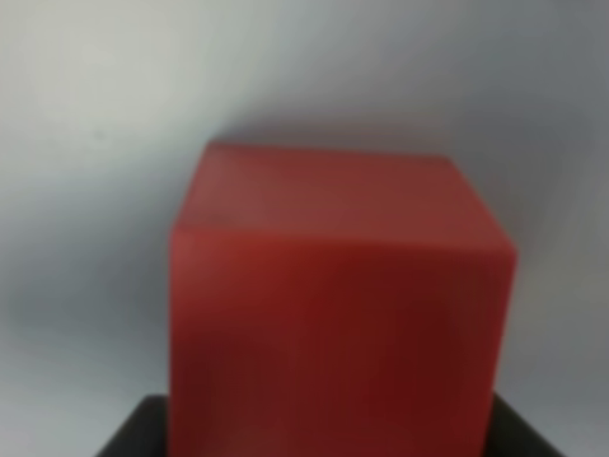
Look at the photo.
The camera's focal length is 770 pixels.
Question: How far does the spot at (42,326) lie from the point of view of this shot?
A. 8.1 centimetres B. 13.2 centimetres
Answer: B

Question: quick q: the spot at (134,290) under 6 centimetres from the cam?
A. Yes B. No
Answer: B

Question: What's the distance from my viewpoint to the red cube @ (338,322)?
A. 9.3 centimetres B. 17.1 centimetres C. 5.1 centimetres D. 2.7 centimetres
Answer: A

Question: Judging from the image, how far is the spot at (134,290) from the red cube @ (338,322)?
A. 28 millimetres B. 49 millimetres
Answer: B

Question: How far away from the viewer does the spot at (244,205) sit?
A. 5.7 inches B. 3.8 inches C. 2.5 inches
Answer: B

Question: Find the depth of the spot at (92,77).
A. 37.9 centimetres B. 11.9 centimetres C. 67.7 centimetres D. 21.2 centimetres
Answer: B

